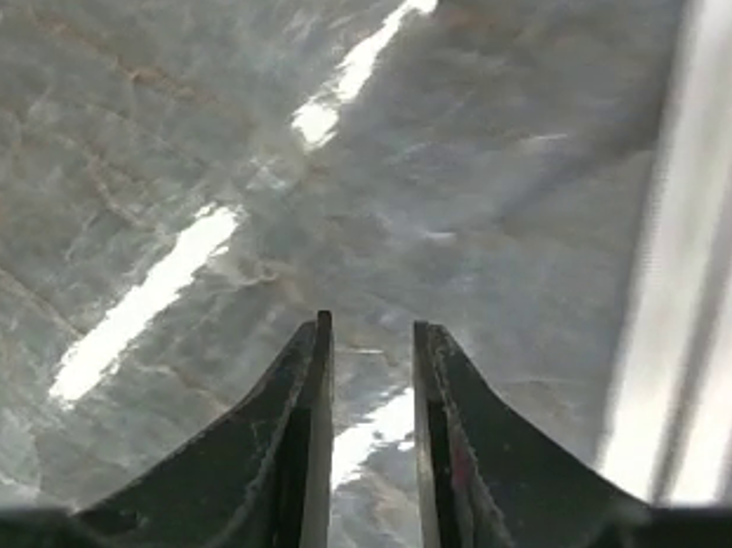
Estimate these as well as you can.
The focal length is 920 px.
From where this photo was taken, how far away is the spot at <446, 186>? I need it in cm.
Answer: Approximately 16.1 cm.
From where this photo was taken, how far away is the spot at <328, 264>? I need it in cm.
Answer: Approximately 17.8 cm.
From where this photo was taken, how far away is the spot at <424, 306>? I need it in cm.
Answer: Approximately 17.9 cm.
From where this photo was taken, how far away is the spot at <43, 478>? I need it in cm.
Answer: Approximately 24.6 cm.
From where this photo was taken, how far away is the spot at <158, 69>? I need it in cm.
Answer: Approximately 16.0 cm.
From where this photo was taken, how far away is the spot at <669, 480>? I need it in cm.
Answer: Approximately 18.9 cm.
